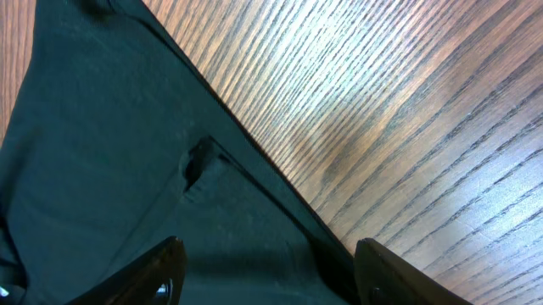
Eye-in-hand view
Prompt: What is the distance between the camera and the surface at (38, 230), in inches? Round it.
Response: 12 in

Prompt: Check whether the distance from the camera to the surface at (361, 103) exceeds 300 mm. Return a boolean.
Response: false

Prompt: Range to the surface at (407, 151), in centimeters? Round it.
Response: 14 cm

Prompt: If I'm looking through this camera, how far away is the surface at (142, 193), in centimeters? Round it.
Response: 22 cm

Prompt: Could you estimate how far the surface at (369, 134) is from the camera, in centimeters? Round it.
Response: 14 cm

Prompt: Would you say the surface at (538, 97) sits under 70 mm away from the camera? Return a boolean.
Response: false

